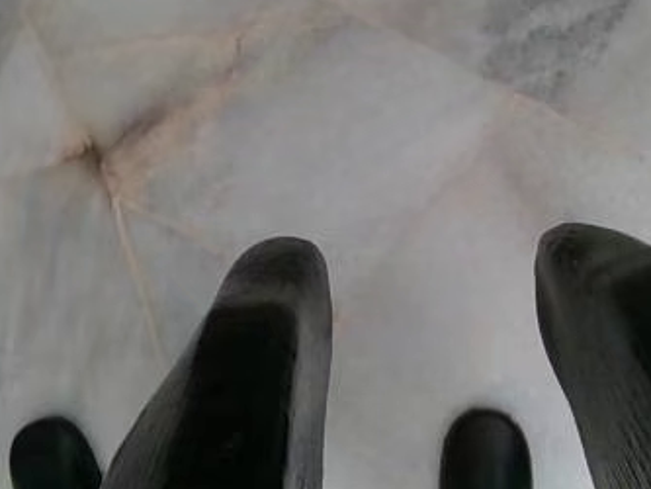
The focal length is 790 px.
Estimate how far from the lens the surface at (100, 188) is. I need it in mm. about 711 millimeters
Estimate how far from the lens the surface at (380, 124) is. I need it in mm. about 677 millimeters
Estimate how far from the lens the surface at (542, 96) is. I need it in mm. about 658 millimeters
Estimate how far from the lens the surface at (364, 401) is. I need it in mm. about 666 millimeters
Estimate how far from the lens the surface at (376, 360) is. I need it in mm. about 666 millimeters
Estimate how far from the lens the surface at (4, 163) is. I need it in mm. about 728 millimeters
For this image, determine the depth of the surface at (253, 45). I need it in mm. about 696 millimeters
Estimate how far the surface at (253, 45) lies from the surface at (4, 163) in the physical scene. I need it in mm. about 252 millimeters
